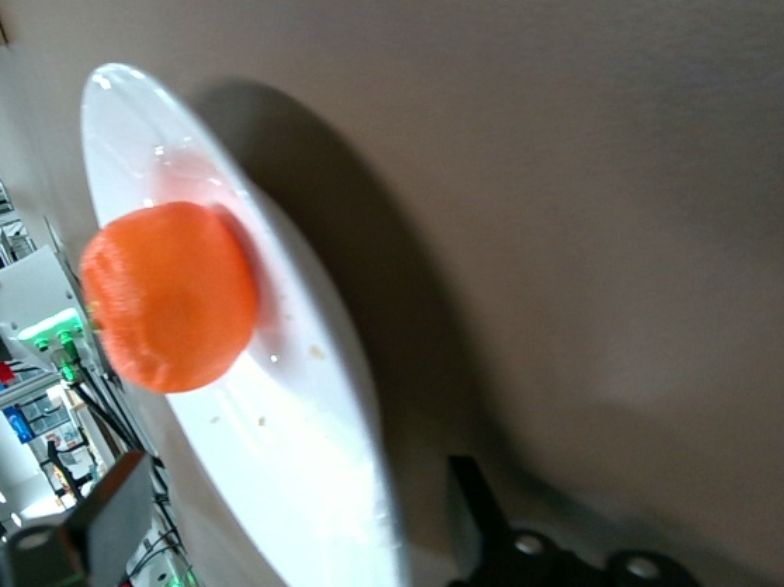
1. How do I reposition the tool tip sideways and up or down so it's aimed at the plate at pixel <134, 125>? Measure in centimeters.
You'd go 6.1 centimetres left and 10.8 centimetres up.
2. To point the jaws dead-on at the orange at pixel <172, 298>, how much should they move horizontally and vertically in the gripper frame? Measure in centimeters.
4.5 centimetres left and 4.9 centimetres up should do it.
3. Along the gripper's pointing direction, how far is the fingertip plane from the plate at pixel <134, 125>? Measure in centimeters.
Still 4.1 centimetres.
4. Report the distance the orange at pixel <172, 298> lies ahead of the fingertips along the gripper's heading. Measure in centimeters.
Something like 2.6 centimetres.
